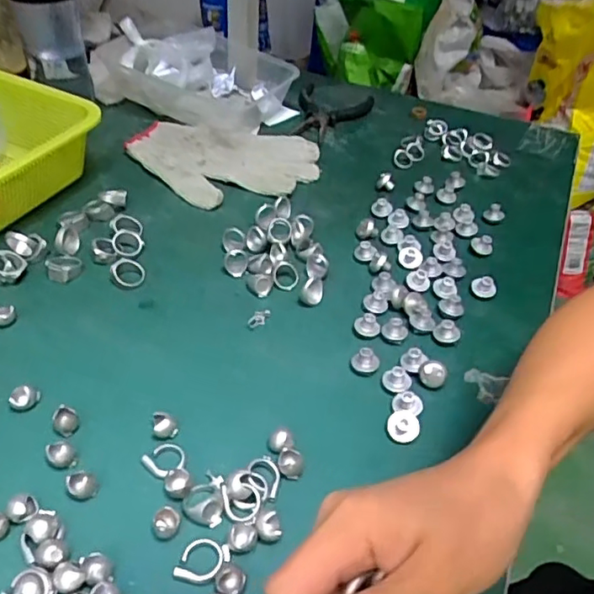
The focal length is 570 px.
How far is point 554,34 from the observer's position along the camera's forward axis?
1311mm

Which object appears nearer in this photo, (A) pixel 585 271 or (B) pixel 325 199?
(B) pixel 325 199

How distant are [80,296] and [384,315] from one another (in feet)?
0.829

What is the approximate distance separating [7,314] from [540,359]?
0.380m

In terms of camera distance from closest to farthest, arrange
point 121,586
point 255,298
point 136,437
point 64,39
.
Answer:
point 121,586 < point 136,437 < point 255,298 < point 64,39

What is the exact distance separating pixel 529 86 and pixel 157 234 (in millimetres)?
1344

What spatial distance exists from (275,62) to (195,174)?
23.9cm

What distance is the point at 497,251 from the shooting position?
53.4 cm

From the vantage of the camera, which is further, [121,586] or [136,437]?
[136,437]

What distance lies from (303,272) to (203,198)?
0.142 m

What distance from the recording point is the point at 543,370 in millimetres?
311

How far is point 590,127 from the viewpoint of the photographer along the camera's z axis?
1.463 meters

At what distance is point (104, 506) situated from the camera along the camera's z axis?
1.118 feet

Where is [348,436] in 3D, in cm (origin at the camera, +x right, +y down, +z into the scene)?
(3.5, 9.5, 38.7)

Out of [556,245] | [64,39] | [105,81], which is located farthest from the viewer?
[105,81]

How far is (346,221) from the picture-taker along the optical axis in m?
0.572

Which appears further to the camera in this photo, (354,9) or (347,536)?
(354,9)

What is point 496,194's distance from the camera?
0.619 meters

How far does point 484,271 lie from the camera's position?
51.4 cm

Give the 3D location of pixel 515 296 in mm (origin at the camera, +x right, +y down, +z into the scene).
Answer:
(188, 0, 491)

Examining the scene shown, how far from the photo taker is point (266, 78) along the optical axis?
30.95 inches

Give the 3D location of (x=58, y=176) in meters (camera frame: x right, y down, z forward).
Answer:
(-0.232, -0.117, 0.556)

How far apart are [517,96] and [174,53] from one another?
3.912ft
